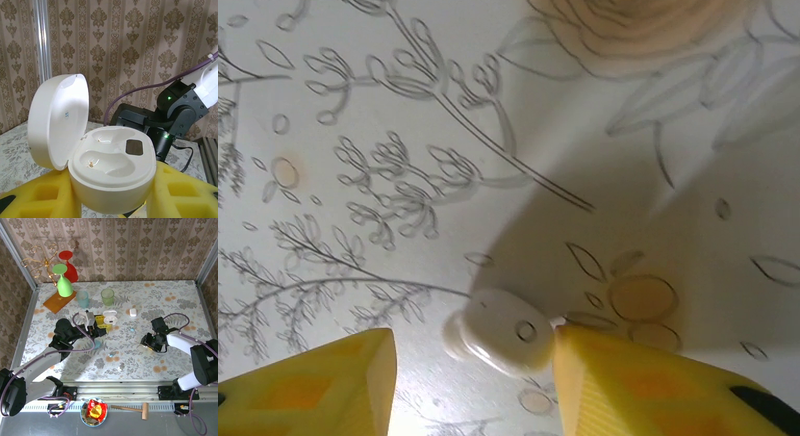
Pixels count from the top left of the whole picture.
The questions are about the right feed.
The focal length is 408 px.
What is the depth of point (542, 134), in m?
0.078
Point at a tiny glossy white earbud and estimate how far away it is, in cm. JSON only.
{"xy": [498, 330], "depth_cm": 8.6}
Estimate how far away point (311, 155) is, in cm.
10.4
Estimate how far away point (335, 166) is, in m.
0.103
